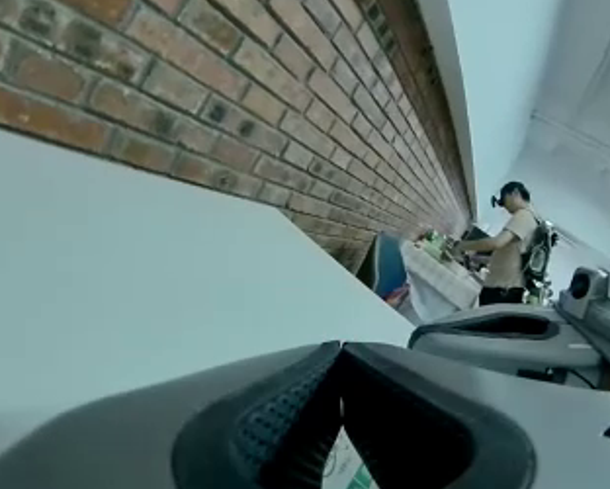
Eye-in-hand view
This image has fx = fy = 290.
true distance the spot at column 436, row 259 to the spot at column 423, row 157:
918 mm
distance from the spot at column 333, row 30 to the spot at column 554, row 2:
1893 mm
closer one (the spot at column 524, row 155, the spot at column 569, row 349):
the spot at column 569, row 349
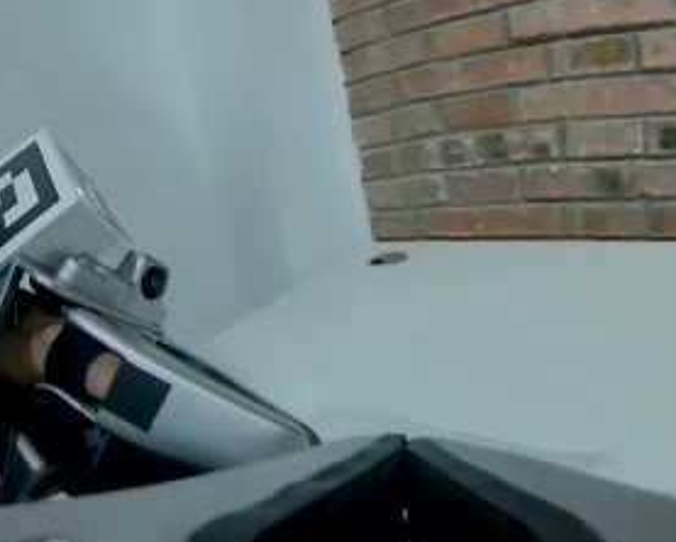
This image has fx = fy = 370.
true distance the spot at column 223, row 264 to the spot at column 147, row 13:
419 mm
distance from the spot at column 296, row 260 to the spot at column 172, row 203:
212 mm
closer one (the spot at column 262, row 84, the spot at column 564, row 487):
the spot at column 564, row 487
